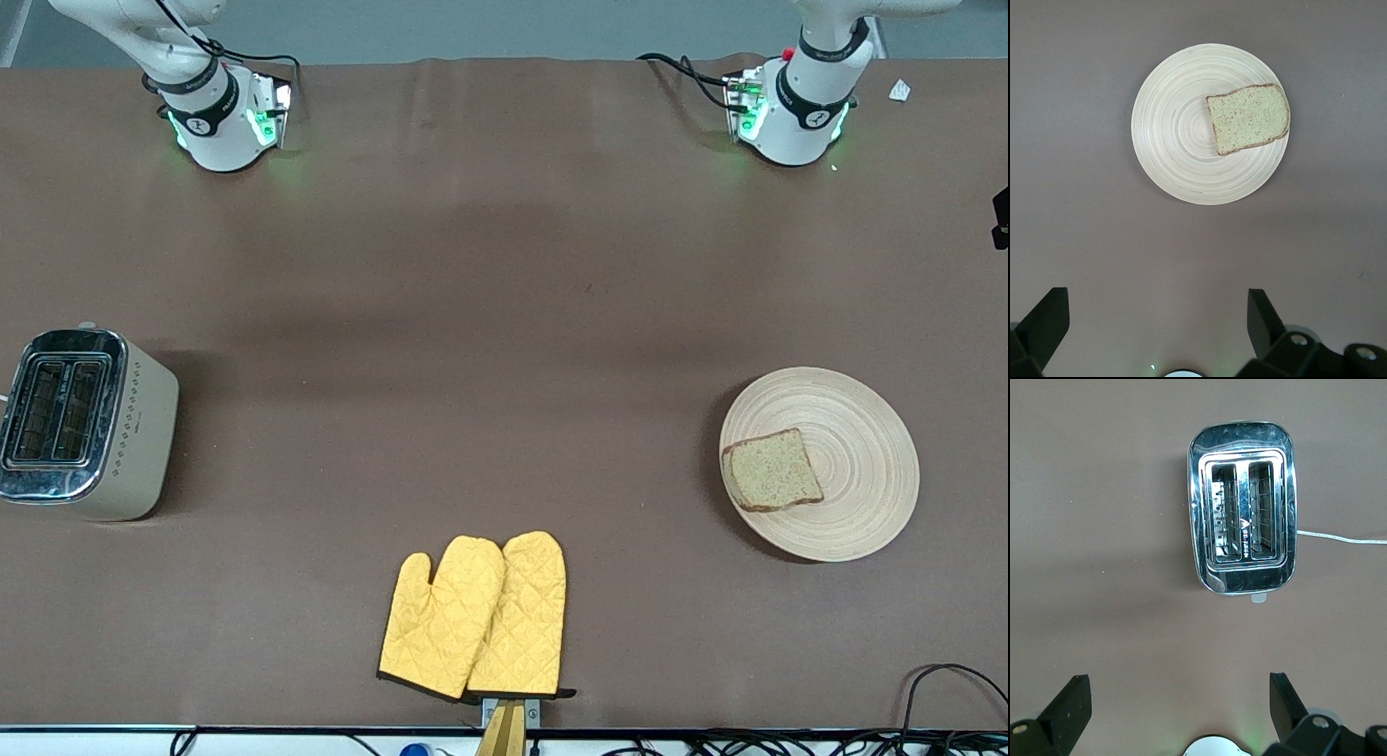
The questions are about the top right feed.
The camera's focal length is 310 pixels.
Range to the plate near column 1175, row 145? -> approximately 24.1 inches
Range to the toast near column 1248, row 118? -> approximately 22.9 inches
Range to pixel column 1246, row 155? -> approximately 23.9 inches
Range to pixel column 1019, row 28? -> approximately 23.3 inches
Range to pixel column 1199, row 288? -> approximately 27.0 inches
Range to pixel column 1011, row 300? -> approximately 27.3 inches
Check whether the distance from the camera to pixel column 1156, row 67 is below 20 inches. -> nope
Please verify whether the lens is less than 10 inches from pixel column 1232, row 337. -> nope
